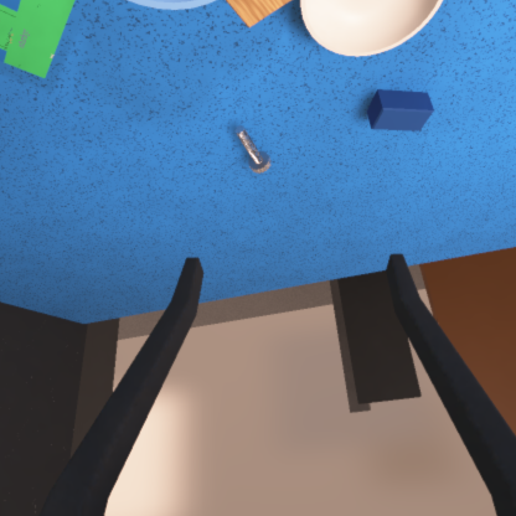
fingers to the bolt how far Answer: 29.1 centimeters
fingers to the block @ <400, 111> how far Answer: 26.8 centimeters
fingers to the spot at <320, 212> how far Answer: 44.0 centimeters
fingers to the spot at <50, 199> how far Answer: 44.2 centimeters
